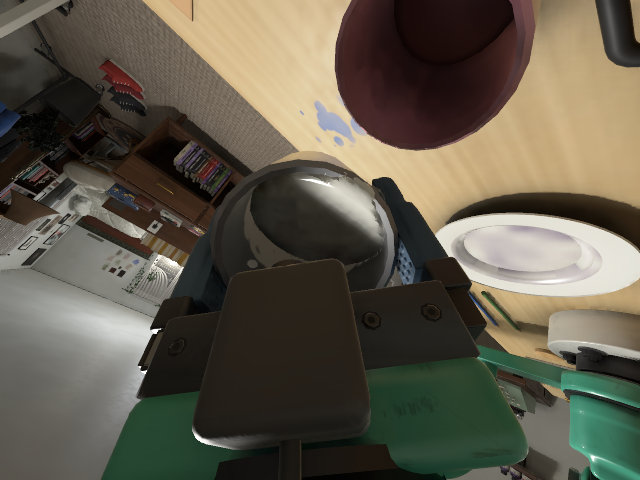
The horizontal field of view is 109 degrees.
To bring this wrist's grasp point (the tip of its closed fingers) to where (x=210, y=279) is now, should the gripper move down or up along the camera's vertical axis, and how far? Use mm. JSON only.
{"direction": "down", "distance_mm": 35}

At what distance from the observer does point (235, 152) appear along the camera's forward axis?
6.544ft

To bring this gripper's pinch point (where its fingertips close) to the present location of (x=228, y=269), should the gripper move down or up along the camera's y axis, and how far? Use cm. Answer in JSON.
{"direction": "down", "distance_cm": 3.2}

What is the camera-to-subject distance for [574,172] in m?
0.17

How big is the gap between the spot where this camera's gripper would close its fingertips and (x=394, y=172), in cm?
16.1

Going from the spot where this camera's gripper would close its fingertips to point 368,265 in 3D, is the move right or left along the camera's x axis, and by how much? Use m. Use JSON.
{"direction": "right", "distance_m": 0.031}

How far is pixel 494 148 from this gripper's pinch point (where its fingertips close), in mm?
165

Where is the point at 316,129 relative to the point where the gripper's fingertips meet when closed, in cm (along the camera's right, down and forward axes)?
(0.4, -9.9, 12.0)

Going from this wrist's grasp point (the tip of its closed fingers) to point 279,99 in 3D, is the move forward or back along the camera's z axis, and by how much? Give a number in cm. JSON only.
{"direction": "forward", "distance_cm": 10.8}

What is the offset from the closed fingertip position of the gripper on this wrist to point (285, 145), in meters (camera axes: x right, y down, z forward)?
(-0.236, -0.649, 1.491)

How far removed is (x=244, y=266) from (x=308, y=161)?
2.32 inches

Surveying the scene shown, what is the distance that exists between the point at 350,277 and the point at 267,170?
69mm

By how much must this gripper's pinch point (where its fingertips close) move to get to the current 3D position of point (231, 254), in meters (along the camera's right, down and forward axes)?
(-0.030, 0.026, -0.029)

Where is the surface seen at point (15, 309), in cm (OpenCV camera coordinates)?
(-360.3, 82.2, 270.3)

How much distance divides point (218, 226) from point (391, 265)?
0.217ft

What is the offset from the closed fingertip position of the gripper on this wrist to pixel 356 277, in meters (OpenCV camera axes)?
(0.026, 0.038, -0.013)

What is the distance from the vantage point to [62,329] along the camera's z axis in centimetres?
279.9

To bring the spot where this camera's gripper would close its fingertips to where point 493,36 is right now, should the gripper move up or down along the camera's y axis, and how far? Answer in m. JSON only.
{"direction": "up", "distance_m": 0.092}

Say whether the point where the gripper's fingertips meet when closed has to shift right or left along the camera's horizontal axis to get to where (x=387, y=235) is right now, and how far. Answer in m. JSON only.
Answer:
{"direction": "right", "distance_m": 0.033}

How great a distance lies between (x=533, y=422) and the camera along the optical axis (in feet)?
4.80
